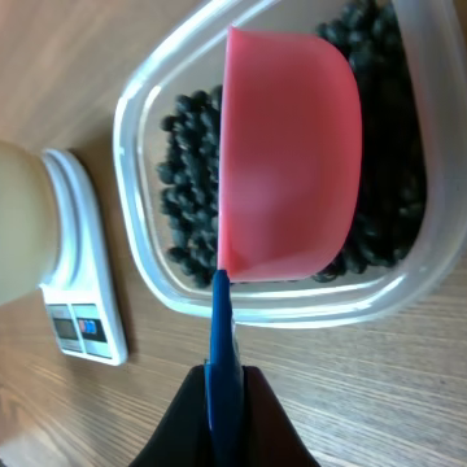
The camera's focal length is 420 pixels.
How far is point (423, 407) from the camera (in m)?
0.190
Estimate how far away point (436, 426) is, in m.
0.186
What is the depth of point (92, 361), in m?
0.472
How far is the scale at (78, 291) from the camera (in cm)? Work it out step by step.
Physical size ≈ 21.5 cm
Edges: (50, 149), (92, 360)
Apparent size = sqrt((92 - 50)^2 + (360 - 149)^2) = 215 px
Depth = focal length * physical size / apparent size = 420 * 21.5 / 215 = 42.0 cm
